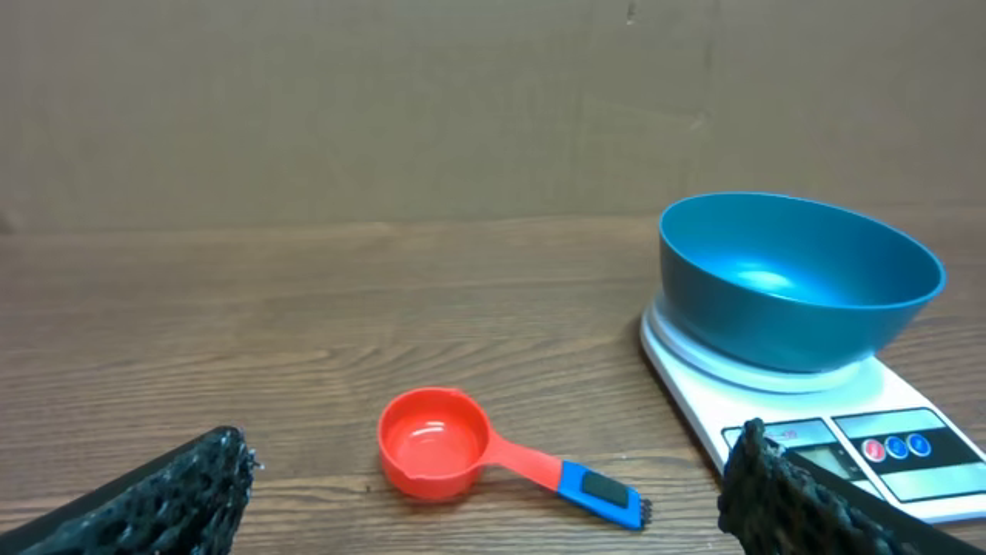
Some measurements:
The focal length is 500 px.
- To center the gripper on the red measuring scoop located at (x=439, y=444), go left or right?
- Left
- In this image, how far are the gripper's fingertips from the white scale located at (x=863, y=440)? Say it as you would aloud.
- Thirty centimetres
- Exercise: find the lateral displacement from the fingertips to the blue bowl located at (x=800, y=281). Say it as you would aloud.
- Twenty-four centimetres to the right
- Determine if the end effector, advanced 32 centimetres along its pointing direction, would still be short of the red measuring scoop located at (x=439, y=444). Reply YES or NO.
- NO
